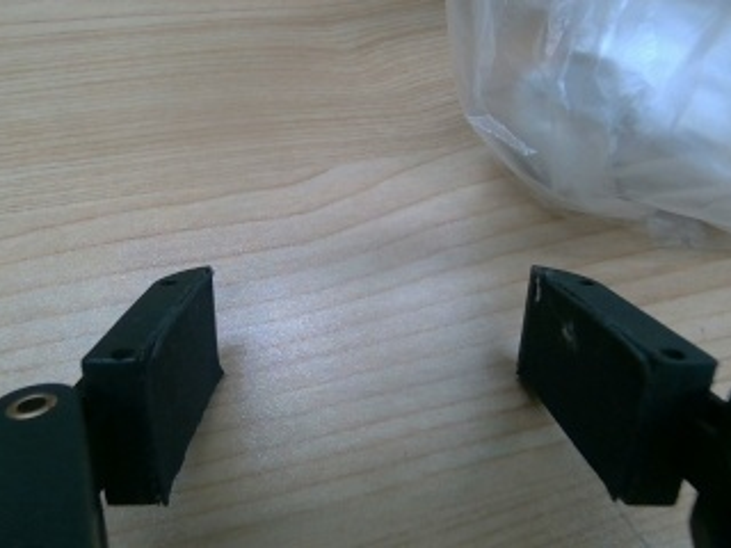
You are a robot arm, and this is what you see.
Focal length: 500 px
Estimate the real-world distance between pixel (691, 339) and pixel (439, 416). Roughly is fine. Roughly 61 millimetres.
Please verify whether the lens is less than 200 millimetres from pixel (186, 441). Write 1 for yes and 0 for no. 1
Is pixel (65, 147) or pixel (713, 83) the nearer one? Pixel (713, 83) is nearer the lens.
